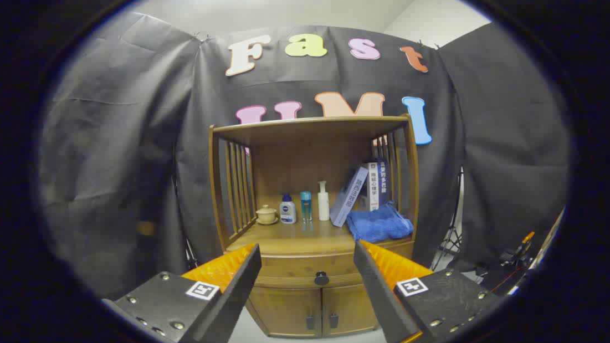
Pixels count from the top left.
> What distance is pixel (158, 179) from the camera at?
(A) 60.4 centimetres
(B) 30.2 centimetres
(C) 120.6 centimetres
(A)
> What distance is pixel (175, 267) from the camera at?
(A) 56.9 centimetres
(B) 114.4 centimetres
(A)
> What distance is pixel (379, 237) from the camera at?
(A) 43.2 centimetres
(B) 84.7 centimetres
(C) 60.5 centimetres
(A)
